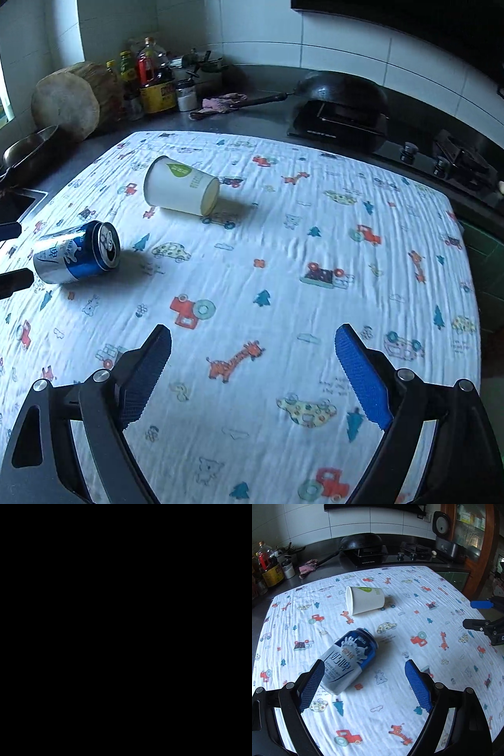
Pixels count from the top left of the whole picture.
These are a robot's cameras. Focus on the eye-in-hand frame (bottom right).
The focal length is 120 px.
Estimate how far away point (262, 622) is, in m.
0.32
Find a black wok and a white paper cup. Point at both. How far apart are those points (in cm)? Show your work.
Black wok: at (360, 542), depth ~ 58.0 cm
White paper cup: at (365, 600), depth ~ 26.2 cm
Offset in the image plane ~ 45.1 cm
Depth offset = 58.0 - 26.2 = 31.8 cm
Total distance = sqrt(offset in the image plane**2 + depth offset**2) = sqrt(45.1**2 + 31.8**2) = 55.2 cm
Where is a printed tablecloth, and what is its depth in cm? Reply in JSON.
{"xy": [403, 624], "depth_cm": 27.6}
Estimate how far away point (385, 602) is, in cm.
32.6
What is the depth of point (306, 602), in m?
0.35
